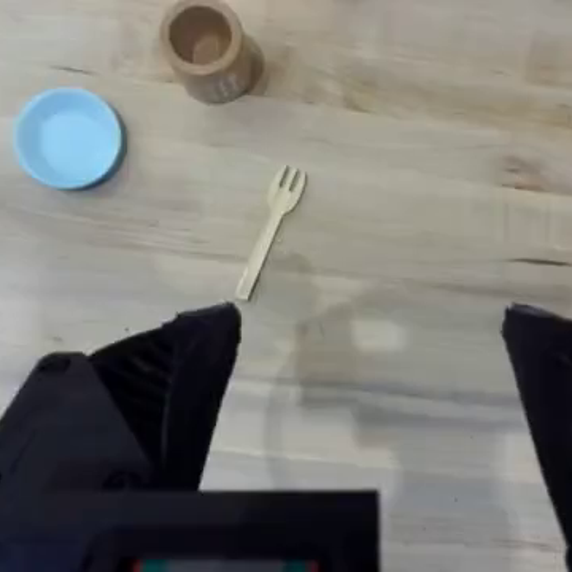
The estimated width of the blue plate near [67, 137] is eight centimetres.
The vector from the fork near [286, 189] to the brown container near [208, 46] has a length of twelve centimetres.
